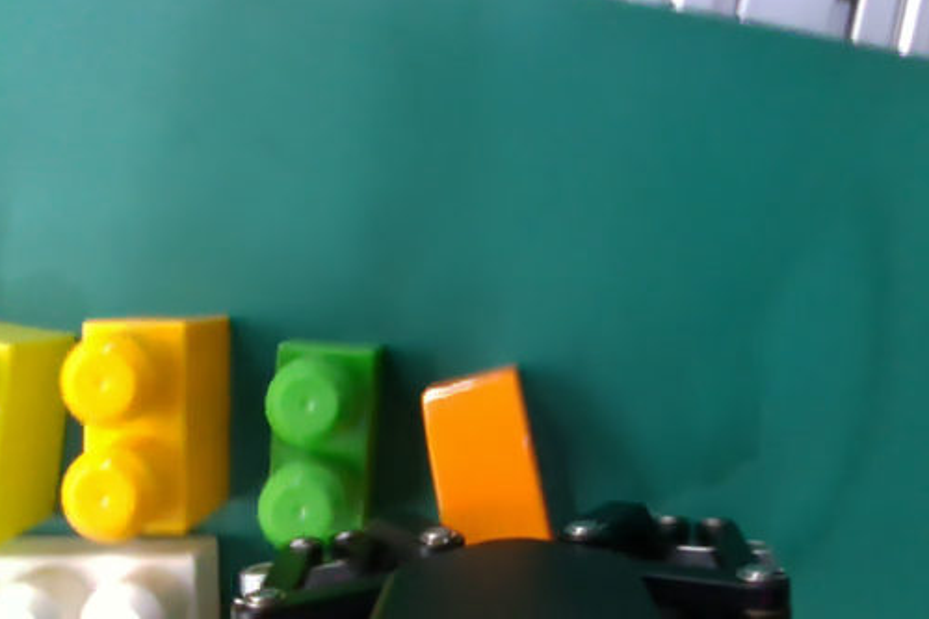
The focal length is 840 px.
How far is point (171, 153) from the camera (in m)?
0.29
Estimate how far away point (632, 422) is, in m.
0.29
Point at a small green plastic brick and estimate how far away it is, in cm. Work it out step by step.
Position in the image: (320, 398)
Opposite edges: (271, 441), (370, 449)
Size in pixels = √((370 - 271)² + (449 - 441)²) = 99 px
Real size ≈ 3.1 cm
Depth = focal length · real size / size in pixels = 840 · 3.1 / 99 = 26.3 cm
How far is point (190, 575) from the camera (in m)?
0.27
